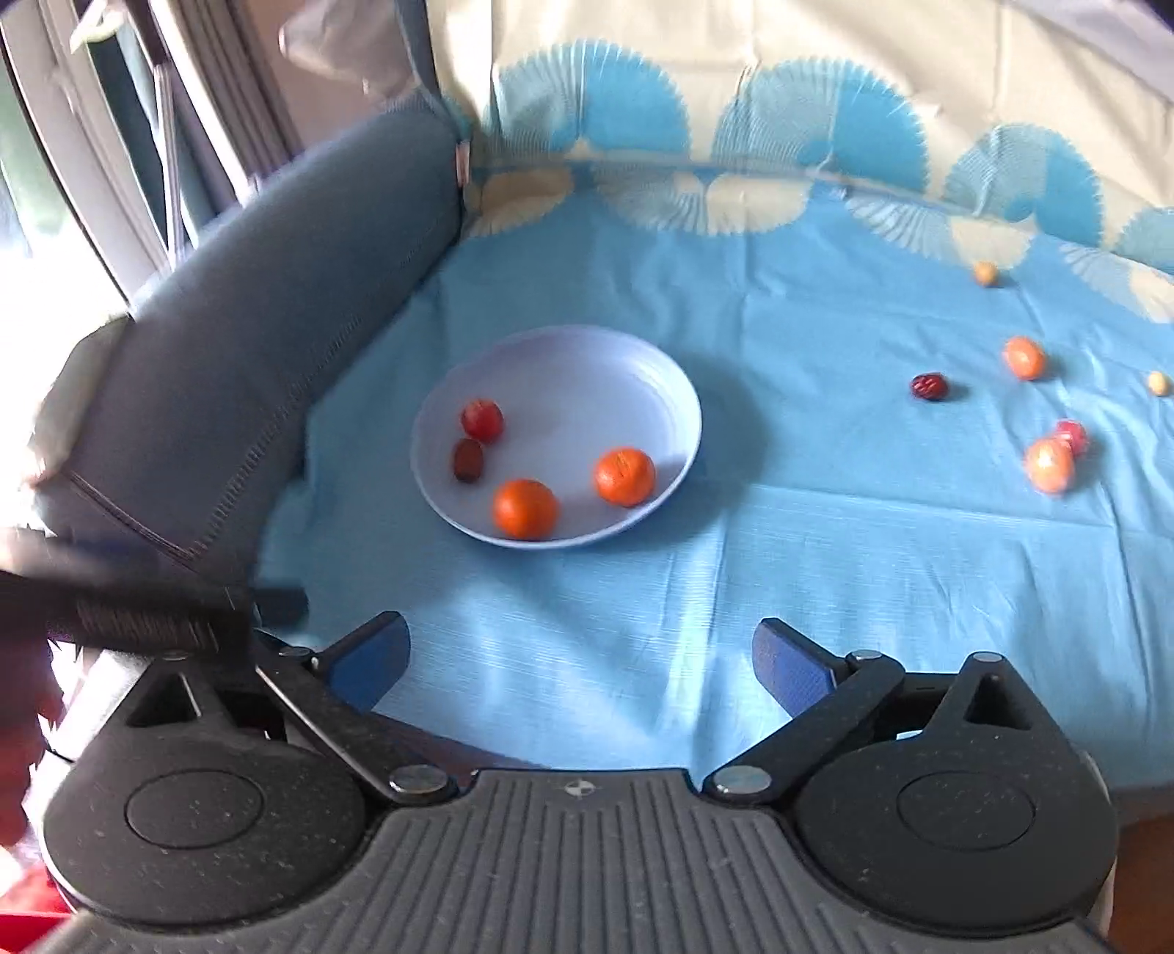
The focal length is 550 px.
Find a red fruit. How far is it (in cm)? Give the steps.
Pixel: (483, 419)
Edges: (467, 404), (499, 436)
Apparent span = √((499 − 467)² + (436 − 404)²) = 45 px
True span ≈ 3.3 cm
Depth = focal length × true span ÷ apparent span = 550 × 3.3 ÷ 45 = 40.3 cm
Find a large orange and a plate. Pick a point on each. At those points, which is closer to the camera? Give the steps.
Large orange: at (625, 475), depth ≈ 33.1 cm
Plate: at (577, 392), depth ≈ 40.8 cm
Compare the depths: 33.1 < 40.8
Answer: large orange
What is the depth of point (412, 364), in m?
0.463
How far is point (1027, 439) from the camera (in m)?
0.325
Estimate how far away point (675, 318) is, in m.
0.458
